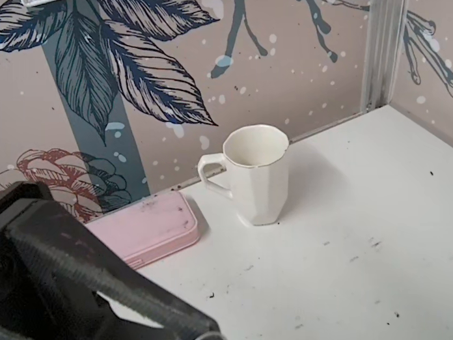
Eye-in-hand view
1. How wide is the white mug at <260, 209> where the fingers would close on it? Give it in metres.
Something like 0.11 metres.
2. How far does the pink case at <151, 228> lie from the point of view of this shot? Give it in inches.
Looks like 24 inches.
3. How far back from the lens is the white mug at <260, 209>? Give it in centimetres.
Roughly 59 centimetres.
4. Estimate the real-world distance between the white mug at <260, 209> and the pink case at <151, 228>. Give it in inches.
Roughly 6 inches.
